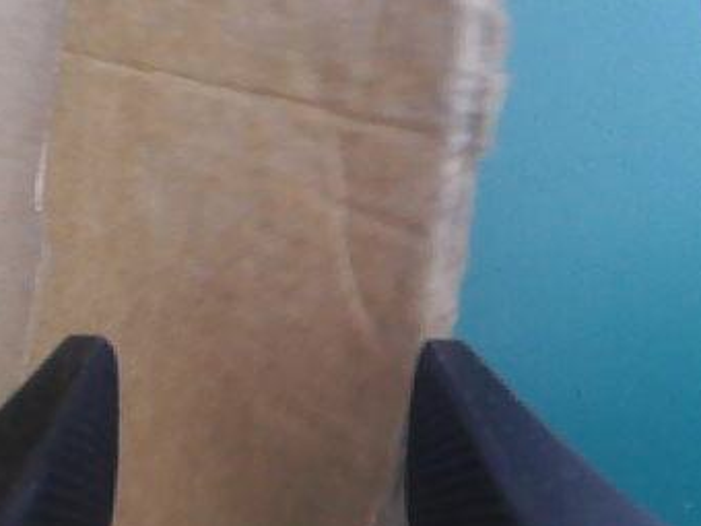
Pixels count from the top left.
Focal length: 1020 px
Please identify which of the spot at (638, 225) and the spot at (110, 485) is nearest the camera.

The spot at (110, 485)

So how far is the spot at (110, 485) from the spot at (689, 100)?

179 millimeters

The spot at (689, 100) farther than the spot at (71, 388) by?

145 millimeters

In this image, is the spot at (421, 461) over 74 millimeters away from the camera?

Yep

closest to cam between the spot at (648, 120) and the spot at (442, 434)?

The spot at (442, 434)

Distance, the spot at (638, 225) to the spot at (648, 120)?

25 millimeters

